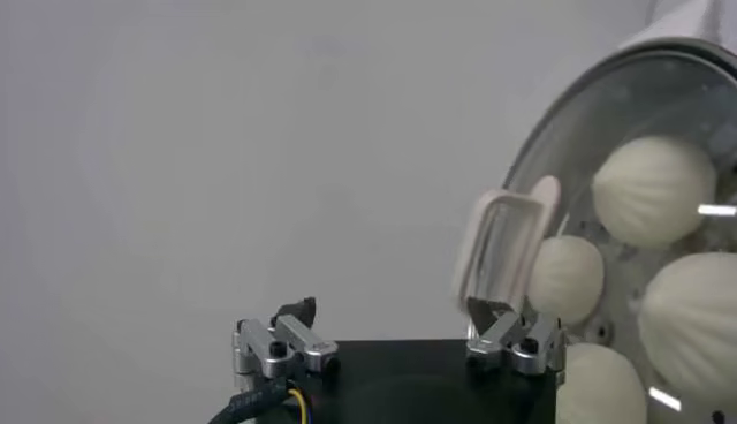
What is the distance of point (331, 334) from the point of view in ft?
1.828

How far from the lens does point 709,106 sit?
0.804 ft

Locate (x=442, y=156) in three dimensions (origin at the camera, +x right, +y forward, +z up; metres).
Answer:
(0.110, 0.567, 0.093)

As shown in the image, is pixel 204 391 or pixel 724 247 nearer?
pixel 724 247

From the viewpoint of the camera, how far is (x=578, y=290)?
319 millimetres

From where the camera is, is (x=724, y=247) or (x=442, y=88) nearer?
(x=724, y=247)

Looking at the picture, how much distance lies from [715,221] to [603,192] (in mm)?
63

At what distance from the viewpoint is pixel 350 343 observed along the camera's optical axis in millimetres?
174

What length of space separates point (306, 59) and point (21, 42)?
0.404 meters

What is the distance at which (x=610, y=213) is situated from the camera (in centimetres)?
27.3

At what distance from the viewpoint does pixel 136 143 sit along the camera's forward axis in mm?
545

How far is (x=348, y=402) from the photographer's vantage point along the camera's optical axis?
0.425ft

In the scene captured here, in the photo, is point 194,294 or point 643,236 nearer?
point 643,236

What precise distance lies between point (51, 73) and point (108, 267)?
29.1cm

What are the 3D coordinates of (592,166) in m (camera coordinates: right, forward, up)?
(0.201, 0.339, 0.046)

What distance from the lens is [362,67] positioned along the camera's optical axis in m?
0.563

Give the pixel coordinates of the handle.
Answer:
(504,241)

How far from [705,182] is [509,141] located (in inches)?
13.72
